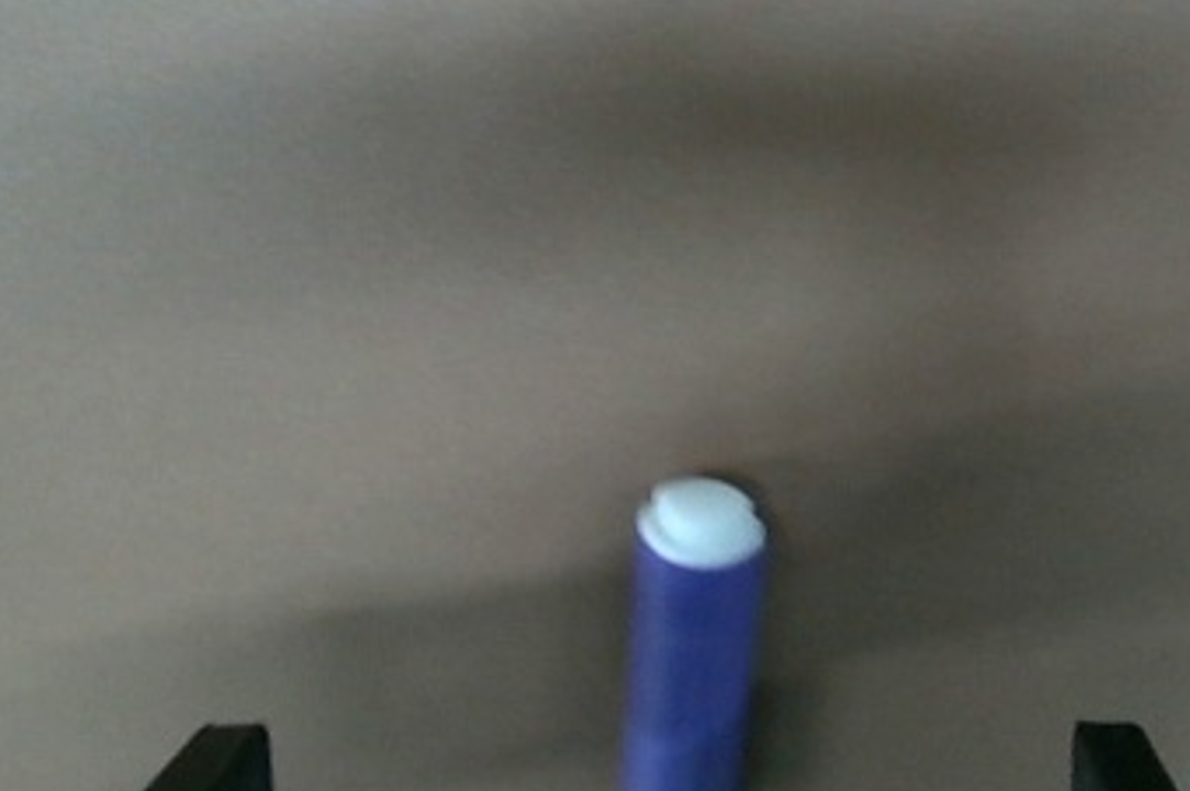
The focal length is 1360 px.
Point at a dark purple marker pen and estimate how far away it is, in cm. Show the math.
Location: (677, 789)
Endpoints: (621, 769), (743, 777)
Size in pixels = √((743 - 621)² + (777 - 769)²) = 122 px
Real size ≈ 1.6 cm
Depth = focal length · real size / size in pixels = 1360 · 1.6 / 122 = 17.8 cm
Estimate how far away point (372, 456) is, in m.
0.170
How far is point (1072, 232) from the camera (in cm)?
16.0
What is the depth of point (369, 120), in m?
0.159
